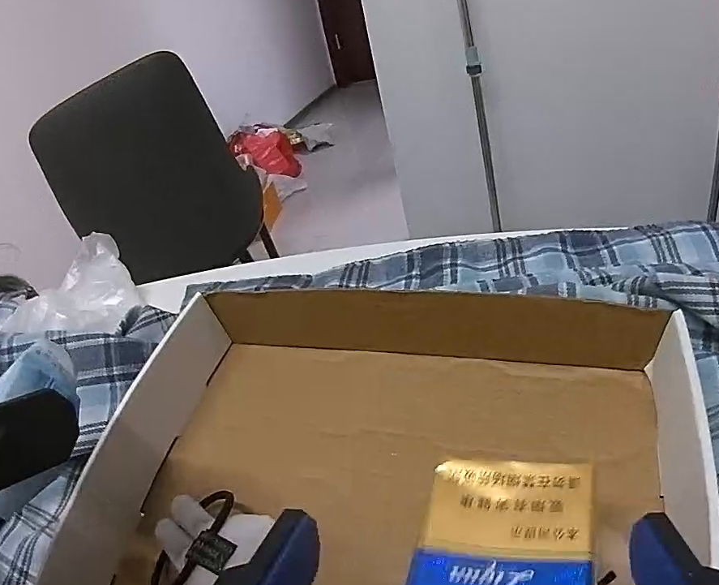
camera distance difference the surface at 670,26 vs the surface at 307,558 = 76 centimeters
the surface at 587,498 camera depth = 13 centimeters
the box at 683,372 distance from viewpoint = 15 centimeters
